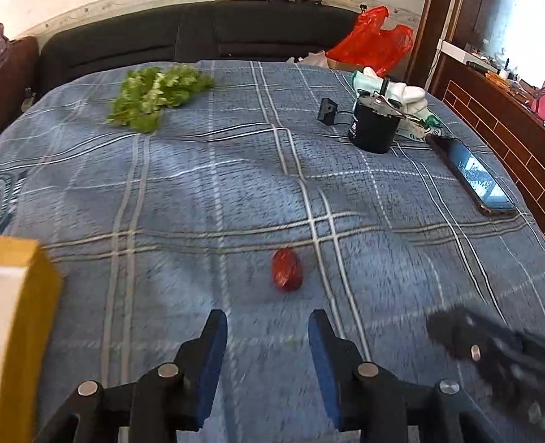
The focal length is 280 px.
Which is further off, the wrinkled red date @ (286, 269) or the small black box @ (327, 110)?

the small black box

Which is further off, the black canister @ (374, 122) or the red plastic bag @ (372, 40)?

the red plastic bag

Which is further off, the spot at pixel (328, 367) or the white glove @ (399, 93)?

the white glove @ (399, 93)

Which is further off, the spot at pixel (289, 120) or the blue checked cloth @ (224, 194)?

the spot at pixel (289, 120)

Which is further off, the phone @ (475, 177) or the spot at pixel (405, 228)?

the phone @ (475, 177)

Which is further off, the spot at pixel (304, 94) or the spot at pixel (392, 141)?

the spot at pixel (304, 94)

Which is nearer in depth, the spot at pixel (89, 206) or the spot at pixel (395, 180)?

the spot at pixel (89, 206)

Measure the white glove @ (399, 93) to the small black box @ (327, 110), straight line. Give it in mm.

around 98 mm

